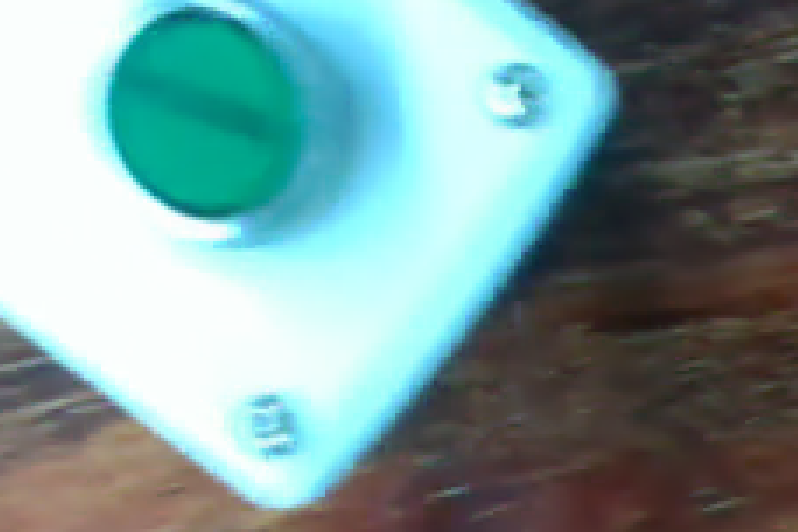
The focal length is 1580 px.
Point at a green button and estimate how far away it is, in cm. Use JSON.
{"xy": [204, 96], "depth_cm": 18.1}
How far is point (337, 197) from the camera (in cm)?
19.2
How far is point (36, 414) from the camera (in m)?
0.269
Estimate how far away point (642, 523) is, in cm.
27.2
